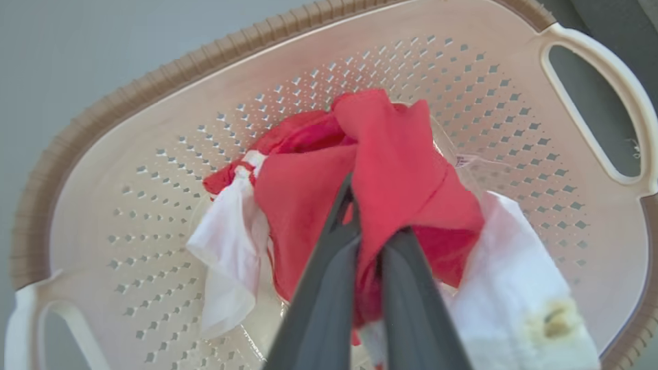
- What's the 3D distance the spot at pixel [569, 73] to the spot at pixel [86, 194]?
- I'd say 45 cm.
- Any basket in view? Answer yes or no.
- yes
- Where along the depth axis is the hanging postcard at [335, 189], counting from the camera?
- I can't find the hanging postcard in this picture.
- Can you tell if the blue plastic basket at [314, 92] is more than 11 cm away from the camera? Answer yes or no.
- I can't answer that: there isn't a blue plastic basket in the photo.
